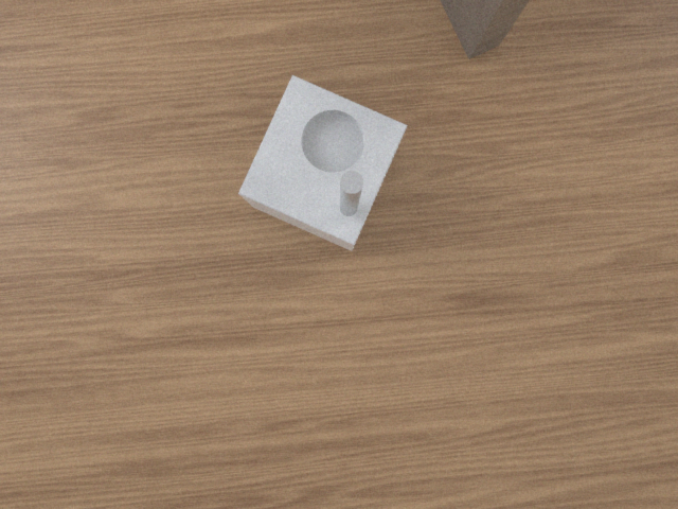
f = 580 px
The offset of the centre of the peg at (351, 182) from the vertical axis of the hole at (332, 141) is 3.3 cm.
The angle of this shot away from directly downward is 3°.
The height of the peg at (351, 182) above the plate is 6.8 cm.
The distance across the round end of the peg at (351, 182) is 0.8 cm.
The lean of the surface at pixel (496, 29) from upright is 0°.
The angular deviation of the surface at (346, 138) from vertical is 90°.
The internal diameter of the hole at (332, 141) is 3.0 cm.
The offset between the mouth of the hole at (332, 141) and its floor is 0.7 cm.
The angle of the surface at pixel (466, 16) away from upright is 0°.
